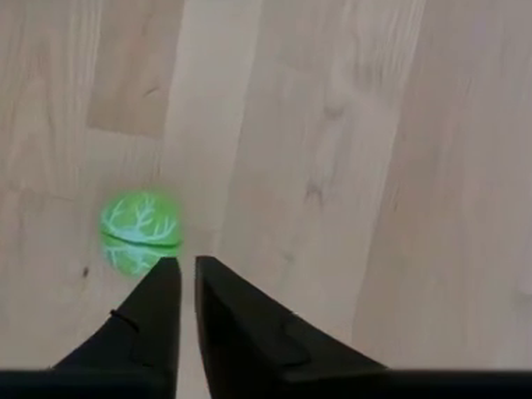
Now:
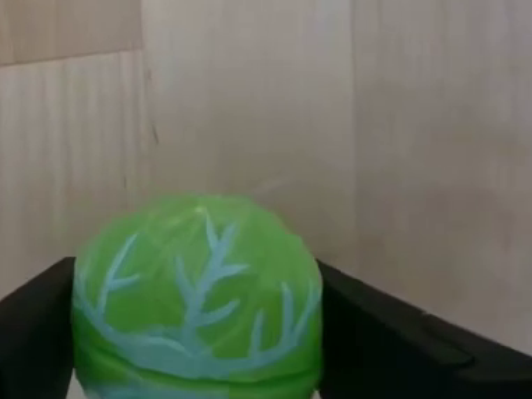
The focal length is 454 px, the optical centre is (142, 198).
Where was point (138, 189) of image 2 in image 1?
[147, 189]
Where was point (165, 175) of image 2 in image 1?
[159, 186]
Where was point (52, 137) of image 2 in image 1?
[119, 161]
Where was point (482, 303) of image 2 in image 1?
[261, 259]
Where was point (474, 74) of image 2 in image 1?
[274, 177]
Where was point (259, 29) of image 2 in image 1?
[205, 142]
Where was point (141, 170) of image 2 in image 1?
[150, 182]
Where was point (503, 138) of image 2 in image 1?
[279, 202]
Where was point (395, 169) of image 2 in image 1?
[241, 204]
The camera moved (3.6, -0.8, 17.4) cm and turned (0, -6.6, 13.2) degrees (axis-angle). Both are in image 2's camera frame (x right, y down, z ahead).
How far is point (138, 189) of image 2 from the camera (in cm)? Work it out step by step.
Same point in image 1: (147, 189)
Lens distortion: small
With the camera's turn undone = (147, 189) rotated by (0, 6.6, -13.2) degrees = (197, 182)
Disparity in x = 197 - 138 = 59 px
Pixels from centre = 197 - 142 = 55 px
Depth = (focal length · move right - pixels from centre · move ahead) / disparity = (454 · 3.6 - 55 · 17.4) / 59 = (1634.4 - 957) / 59 = 677.4 / 59 = 11.5 cm
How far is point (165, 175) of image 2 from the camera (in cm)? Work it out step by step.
Same point in image 1: (159, 186)
Lens distortion: small
With the camera's turn undone = (159, 186) rotated by (0, 6.6, -13.2) degrees = (208, 176)
Disparity in x = 208 - 165 = 43 px
Pixels from centre = 208 - 142 = 66 px
Depth = (focal length · move right - pixels from centre · move ahead) / disparity = (454 · 3.6 - 66 · 17.4) / 43 = (1634.4 - 1148.4) / 43 = 486 / 43 = 11.3 cm
